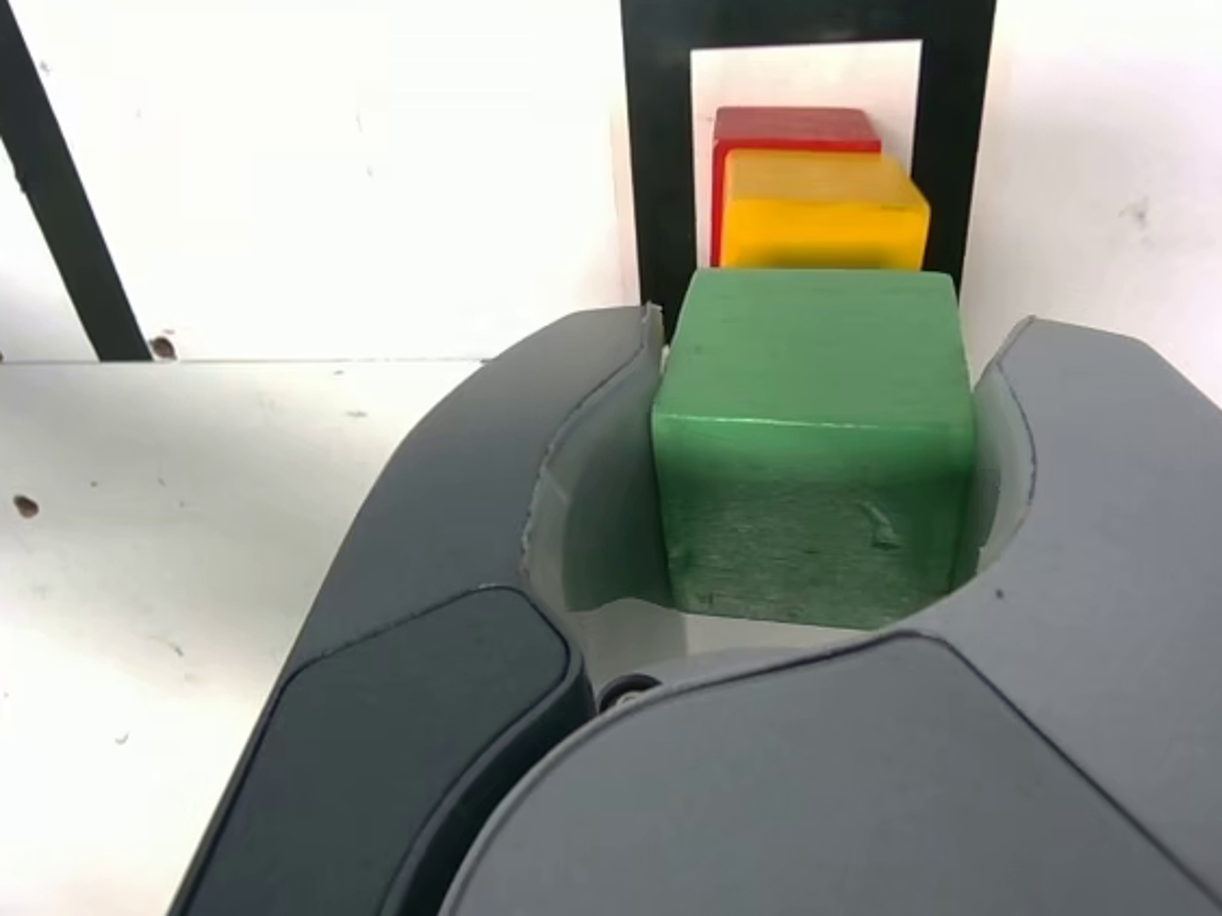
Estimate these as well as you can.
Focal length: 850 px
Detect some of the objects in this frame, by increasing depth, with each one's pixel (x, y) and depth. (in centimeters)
- yellow block: [780, 207], 16.6 cm
- red block: [810, 129], 20.8 cm

